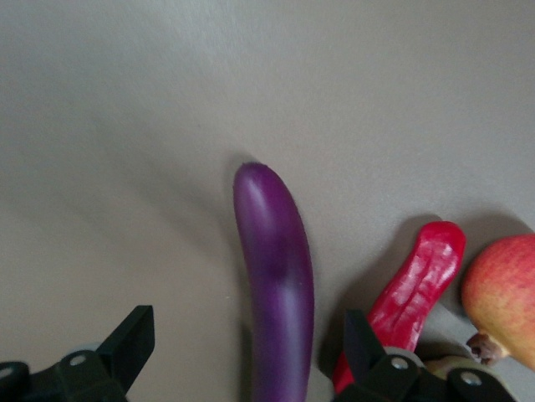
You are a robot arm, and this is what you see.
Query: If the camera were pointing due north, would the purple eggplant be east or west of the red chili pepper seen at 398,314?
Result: West
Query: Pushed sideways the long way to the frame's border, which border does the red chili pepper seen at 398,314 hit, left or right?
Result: Left
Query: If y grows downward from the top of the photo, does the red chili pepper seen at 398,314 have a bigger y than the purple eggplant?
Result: Yes
